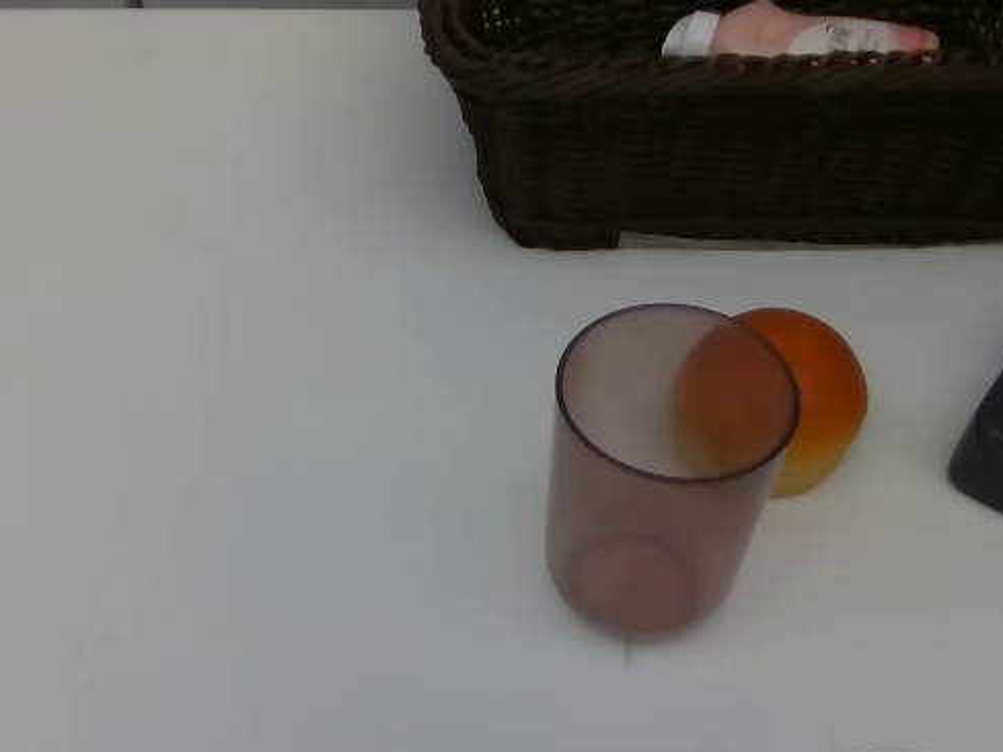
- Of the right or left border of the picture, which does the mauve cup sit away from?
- left
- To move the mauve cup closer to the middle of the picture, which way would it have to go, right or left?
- left
